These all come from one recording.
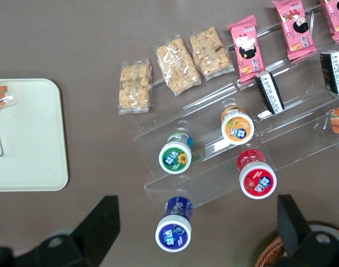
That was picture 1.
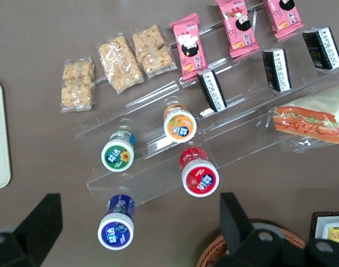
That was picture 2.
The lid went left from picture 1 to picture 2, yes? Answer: yes
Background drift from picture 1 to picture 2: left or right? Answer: left
